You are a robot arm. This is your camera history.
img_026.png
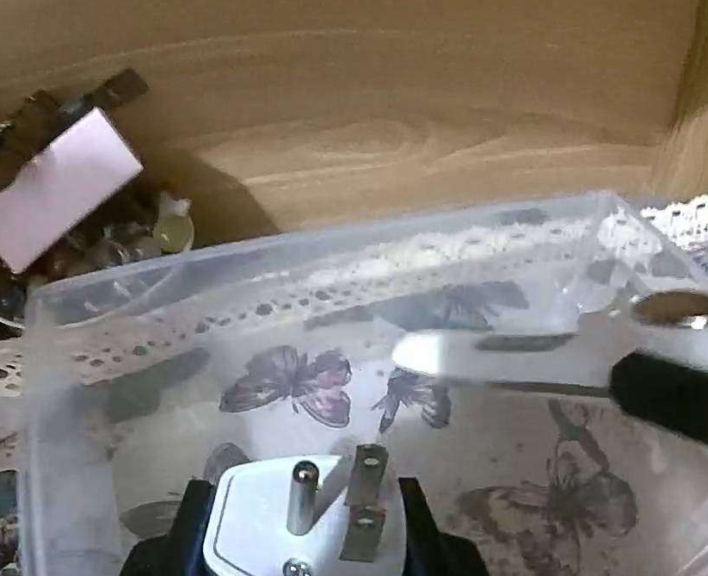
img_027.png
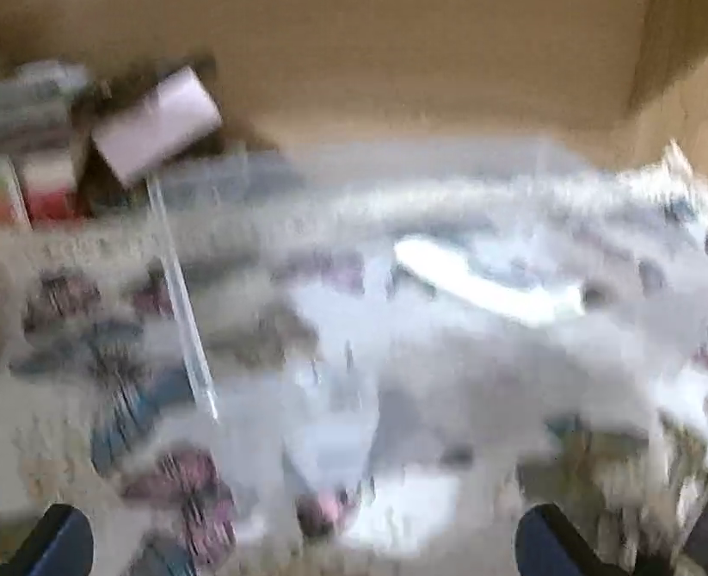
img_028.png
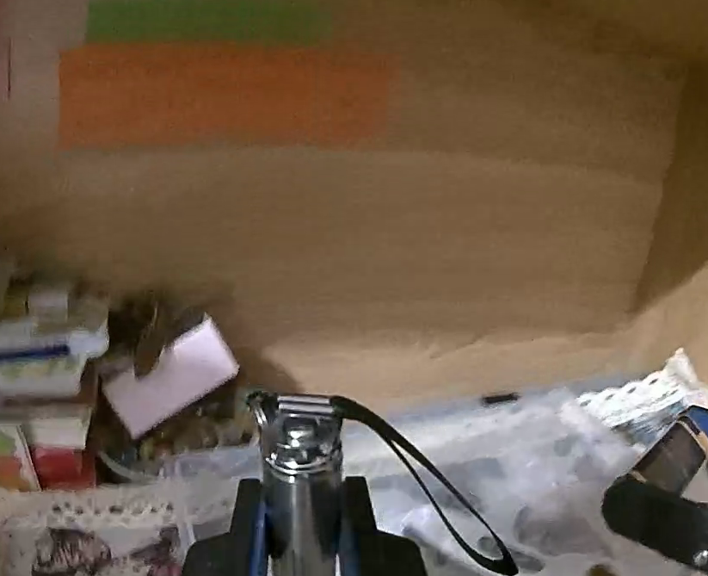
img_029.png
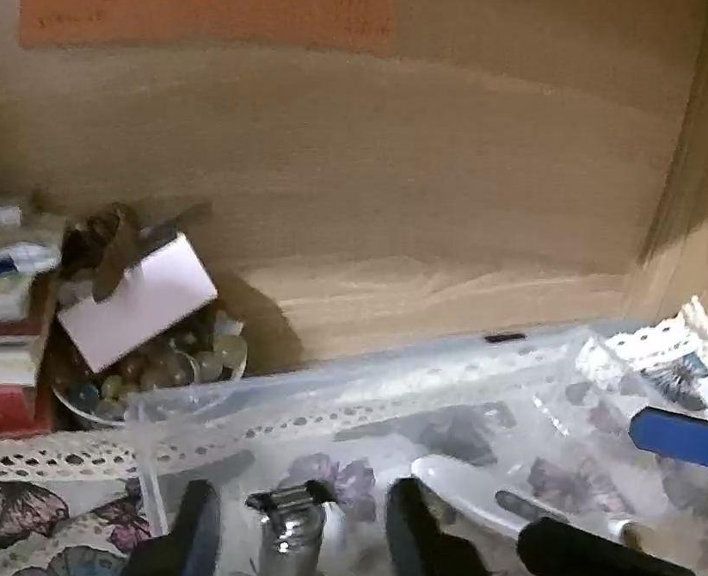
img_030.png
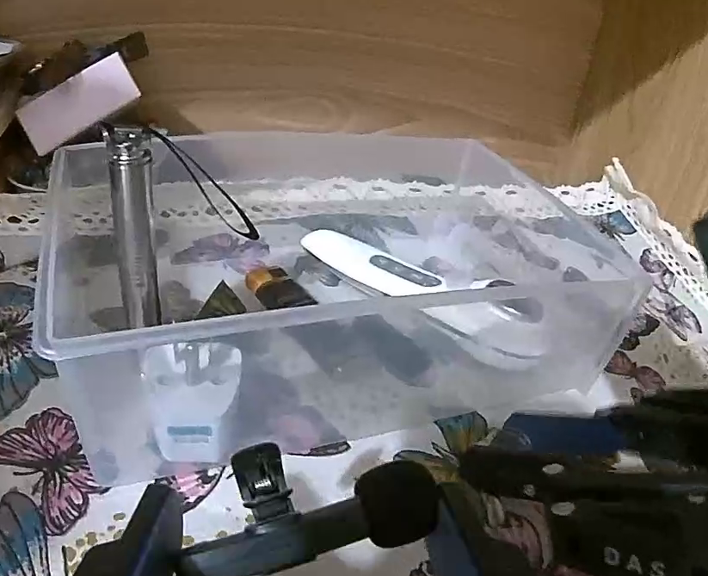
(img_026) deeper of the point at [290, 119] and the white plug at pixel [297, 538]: The point at [290, 119]
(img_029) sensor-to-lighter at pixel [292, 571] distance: 5 inches
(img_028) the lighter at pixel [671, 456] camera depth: 6 inches
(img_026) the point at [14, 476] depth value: 7 inches
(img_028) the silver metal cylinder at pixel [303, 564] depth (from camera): 4 inches
